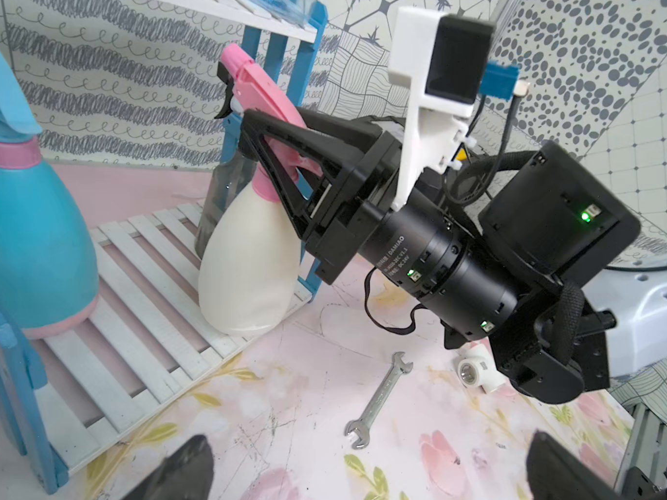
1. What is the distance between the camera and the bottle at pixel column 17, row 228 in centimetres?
22 centimetres.
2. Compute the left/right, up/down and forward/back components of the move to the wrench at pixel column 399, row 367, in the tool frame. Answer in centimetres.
Move 4 centimetres right, 23 centimetres down and 27 centimetres forward.
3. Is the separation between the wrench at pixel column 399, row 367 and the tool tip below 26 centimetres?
No.
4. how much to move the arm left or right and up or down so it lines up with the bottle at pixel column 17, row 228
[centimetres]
23 centimetres left / 1 centimetre up.
